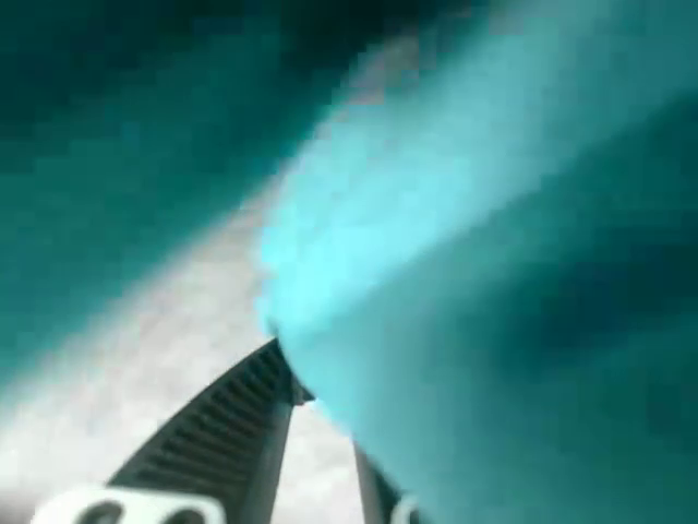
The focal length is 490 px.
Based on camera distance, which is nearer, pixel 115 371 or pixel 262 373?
pixel 262 373

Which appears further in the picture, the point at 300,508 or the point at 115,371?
the point at 300,508

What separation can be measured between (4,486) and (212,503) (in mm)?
168

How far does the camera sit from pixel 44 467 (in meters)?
0.17

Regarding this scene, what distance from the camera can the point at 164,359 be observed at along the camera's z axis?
0.434ft

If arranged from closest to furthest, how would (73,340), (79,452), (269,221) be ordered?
(269,221) < (73,340) < (79,452)

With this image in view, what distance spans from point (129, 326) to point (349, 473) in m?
0.08

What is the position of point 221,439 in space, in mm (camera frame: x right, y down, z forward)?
(-25, 32, 91)

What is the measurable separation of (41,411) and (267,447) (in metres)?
0.10

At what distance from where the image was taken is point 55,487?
18.2cm

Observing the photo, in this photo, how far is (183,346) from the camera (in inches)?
5.07

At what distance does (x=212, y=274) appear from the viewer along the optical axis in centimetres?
11.4

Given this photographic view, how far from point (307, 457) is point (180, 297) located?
6.9 centimetres

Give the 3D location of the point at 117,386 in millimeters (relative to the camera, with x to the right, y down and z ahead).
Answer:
(-69, 35, 141)

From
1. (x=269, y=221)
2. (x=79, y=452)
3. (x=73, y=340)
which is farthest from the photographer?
(x=79, y=452)

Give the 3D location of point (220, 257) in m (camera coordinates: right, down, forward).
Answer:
(-0.031, -0.001, 0.110)

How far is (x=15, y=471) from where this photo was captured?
178 mm

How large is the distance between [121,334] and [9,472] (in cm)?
10.2

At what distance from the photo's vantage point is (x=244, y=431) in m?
0.09

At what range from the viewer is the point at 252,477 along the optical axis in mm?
85

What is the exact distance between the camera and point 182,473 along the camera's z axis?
0.08 meters
